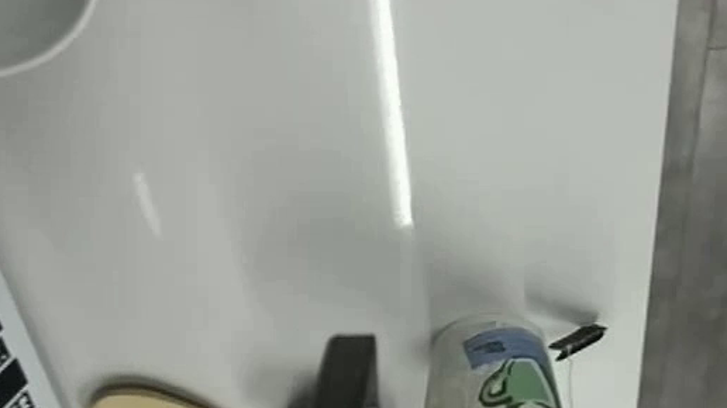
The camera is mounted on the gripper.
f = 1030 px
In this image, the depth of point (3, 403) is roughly 20in.
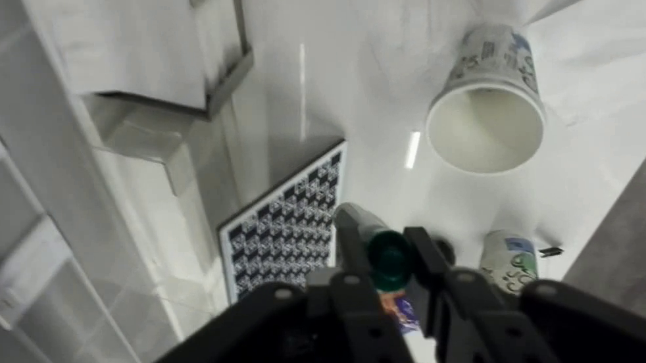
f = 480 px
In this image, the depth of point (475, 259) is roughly 26in.
